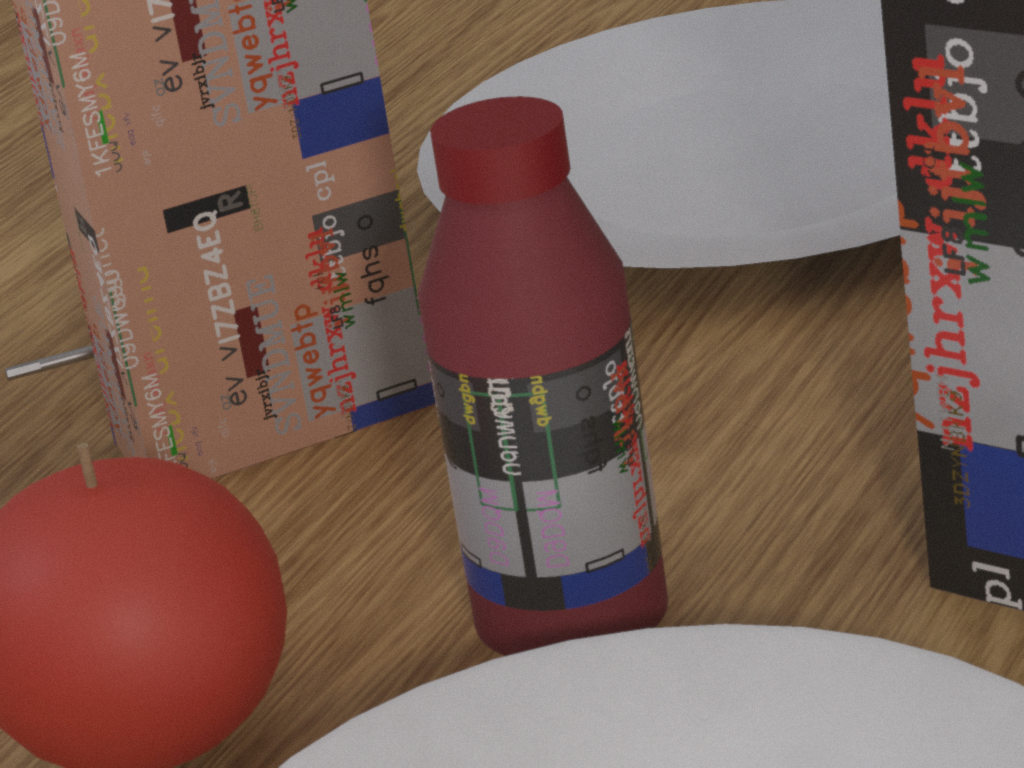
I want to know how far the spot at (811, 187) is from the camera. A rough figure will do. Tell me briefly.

89 centimetres, roughly.

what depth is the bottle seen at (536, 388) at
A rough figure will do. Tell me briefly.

I'd say 64 centimetres.

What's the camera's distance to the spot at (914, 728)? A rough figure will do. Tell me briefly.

Around 61 centimetres.

